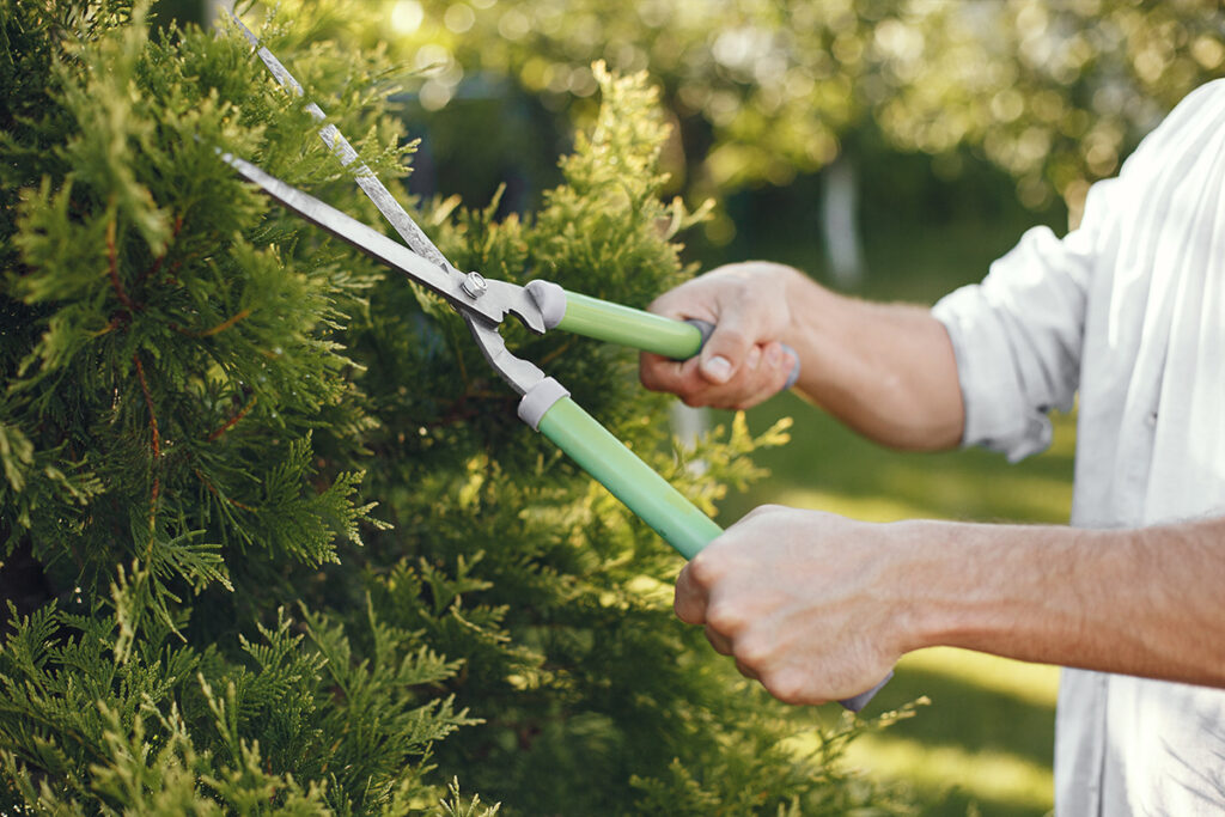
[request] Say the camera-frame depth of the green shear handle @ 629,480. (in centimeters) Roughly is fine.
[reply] 77
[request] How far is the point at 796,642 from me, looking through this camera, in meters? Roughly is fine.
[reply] 0.73
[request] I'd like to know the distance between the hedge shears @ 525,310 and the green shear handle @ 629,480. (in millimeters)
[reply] 117
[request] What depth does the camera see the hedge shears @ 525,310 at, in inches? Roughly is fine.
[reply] 32
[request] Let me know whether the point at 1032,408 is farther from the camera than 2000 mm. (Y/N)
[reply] N
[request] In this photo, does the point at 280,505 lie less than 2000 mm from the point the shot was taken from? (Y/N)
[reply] Y
